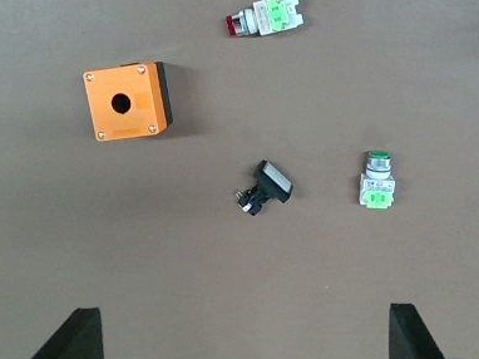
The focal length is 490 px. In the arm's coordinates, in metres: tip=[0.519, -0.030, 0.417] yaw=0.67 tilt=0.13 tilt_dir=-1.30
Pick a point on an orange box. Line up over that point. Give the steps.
Orange box: pixel (129, 99)
Where the gripper would land: (289, 108)
Gap right in the image ≈ -0.170 m
Gap up in the image ≈ 0.021 m
Image right, in the arm's axes = (cos(yaw), sin(yaw)) = (cos(0.67), sin(0.67)) = (0.784, 0.621)
Image up, in the arm's axes = (-sin(yaw), cos(yaw)) = (-0.621, 0.784)
Move = gap right * image right + gap up * image up = -0.170 * (0.784, 0.621) + 0.021 * (-0.621, 0.784) = (-0.146, -0.089) m
New position = tip + move = (0.519, -0.030) + (-0.146, -0.089) = (0.373, -0.119) m
Length of the move = sqrt((-0.146)^2 + (-0.089)^2) = 0.171 m
Lined up already (within 0.02 m)? 0.171 >= 0.02, so no
